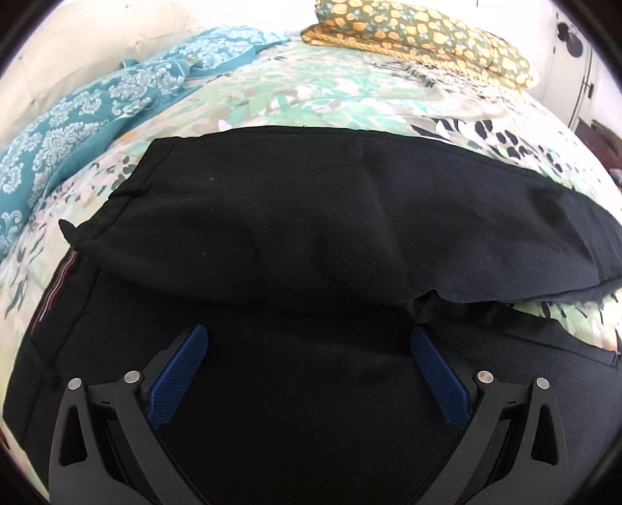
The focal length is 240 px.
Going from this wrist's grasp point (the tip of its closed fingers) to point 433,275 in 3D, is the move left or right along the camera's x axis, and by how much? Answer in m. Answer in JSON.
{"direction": "right", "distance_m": 0.061}

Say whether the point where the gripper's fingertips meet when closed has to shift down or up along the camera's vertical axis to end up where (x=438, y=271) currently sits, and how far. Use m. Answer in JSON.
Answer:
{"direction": "up", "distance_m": 0.027}

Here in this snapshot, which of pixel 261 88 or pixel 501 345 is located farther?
pixel 261 88

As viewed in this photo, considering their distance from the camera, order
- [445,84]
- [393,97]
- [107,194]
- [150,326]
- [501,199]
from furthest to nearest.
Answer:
1. [445,84]
2. [393,97]
3. [107,194]
4. [501,199]
5. [150,326]

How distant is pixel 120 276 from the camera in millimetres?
108

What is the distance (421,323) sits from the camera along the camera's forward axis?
0.343ft

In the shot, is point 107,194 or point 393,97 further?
point 393,97

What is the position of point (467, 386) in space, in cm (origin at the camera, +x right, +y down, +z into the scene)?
(5.6, 4.6, 6.1)

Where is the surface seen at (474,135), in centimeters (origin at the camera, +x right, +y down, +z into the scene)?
(23.9, -17.4, 25.0)

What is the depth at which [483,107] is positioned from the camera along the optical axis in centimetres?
32.4

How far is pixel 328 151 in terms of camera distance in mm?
185

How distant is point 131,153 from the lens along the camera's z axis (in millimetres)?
245

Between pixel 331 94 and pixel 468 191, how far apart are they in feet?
0.866

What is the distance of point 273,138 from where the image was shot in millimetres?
205

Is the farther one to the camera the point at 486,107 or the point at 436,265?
the point at 486,107

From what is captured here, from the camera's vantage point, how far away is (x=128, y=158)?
0.238m

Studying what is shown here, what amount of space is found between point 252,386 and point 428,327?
3.36 inches

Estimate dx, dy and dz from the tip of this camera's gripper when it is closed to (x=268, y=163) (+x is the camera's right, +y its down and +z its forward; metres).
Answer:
(-0.030, -0.107, 0.044)

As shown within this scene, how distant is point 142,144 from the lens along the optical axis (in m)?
0.254

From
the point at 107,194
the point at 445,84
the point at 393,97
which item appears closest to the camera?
the point at 107,194

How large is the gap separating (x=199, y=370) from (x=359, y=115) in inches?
12.23

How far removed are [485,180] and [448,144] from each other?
0.213 ft

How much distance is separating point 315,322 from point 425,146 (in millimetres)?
200

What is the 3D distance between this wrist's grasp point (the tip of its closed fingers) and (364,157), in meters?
0.133

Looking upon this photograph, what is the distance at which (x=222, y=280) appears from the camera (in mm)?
100

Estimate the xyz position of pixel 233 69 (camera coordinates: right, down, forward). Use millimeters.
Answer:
(-204, -514, 487)

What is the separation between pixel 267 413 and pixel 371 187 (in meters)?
0.141
